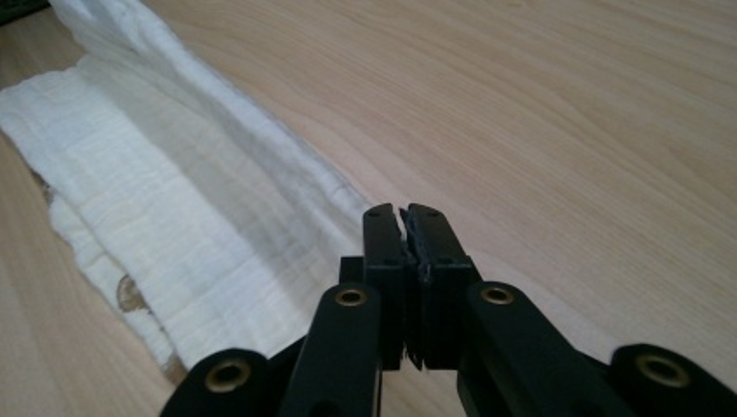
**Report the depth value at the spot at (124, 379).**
Close to 14.5 centimeters.

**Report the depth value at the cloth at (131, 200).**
Close to 19.2 centimeters.

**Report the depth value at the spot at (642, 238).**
Close to 16.3 centimeters.

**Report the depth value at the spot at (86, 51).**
Close to 27.6 centimeters.

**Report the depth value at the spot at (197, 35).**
Close to 27.7 centimeters.

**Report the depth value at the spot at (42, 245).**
Close to 18.3 centimeters.

